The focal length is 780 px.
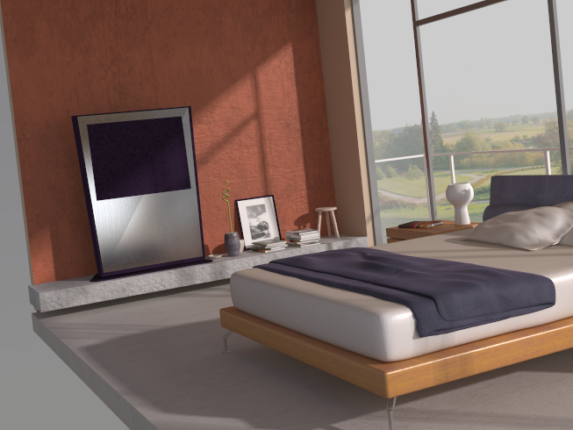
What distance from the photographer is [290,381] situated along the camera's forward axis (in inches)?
183

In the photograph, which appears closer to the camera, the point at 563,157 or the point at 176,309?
the point at 563,157

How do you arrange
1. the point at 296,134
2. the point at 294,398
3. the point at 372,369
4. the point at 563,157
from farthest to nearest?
the point at 296,134 → the point at 563,157 → the point at 294,398 → the point at 372,369

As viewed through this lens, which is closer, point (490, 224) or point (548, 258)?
point (548, 258)

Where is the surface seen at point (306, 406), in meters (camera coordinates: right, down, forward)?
(0.10, 1.02, 4.21)

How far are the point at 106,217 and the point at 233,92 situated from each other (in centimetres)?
206

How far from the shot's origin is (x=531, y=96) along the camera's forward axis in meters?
24.2

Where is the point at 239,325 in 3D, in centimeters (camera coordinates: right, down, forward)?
(-31, 72, 512)

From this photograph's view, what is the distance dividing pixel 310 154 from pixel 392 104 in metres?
16.7

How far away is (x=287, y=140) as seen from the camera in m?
8.73

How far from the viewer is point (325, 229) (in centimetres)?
900

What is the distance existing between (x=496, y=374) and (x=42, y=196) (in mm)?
4778

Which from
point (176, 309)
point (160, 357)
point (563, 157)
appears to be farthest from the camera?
point (176, 309)

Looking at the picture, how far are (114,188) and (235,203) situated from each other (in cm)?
155

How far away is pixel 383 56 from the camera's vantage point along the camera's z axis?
2490cm

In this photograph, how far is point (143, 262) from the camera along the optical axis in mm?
7492

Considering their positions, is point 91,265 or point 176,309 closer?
point 176,309

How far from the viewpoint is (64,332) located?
21.4 ft

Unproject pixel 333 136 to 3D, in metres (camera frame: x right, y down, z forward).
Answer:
(0.54, -0.90, 8.89)

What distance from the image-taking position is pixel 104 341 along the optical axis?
605cm

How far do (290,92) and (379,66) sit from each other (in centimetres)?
1684

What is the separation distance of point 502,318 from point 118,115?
15.0 ft

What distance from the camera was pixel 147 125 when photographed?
754cm
